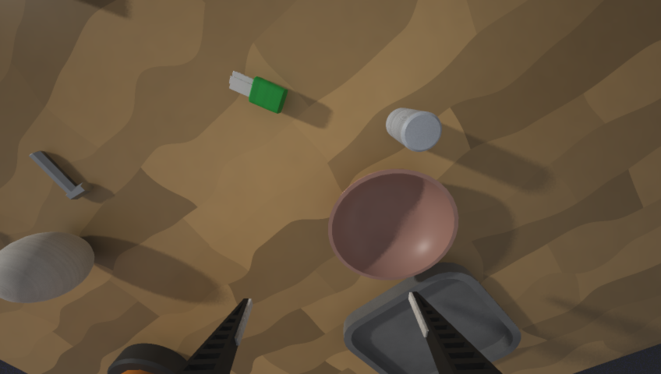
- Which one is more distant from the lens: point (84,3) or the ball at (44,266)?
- My answer is the ball at (44,266).
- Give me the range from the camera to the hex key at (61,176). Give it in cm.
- About 18.6 cm.
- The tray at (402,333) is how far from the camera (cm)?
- Its depth is about 24.7 cm.
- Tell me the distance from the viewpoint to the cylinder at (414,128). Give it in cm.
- The cylinder at (414,128) sits about 12.4 cm away.
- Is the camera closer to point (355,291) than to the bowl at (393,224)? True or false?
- False.
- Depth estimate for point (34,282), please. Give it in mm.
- Roughly 171 mm from the viewpoint.
